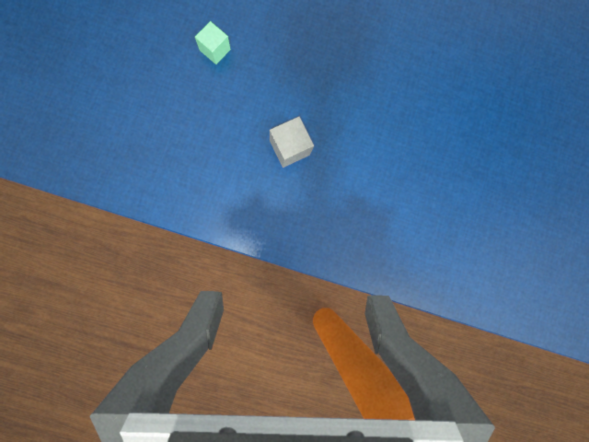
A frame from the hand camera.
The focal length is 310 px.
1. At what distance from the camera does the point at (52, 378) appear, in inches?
Its depth is about 39.4 inches.
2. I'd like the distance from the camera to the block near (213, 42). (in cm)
The depth is 40.6 centimetres.
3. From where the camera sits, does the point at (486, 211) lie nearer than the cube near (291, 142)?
no
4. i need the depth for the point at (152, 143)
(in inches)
About 16.6 inches.
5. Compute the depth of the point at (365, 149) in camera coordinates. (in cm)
Around 44.5 centimetres.
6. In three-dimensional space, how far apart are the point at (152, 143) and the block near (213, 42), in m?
Just about 0.156 metres.
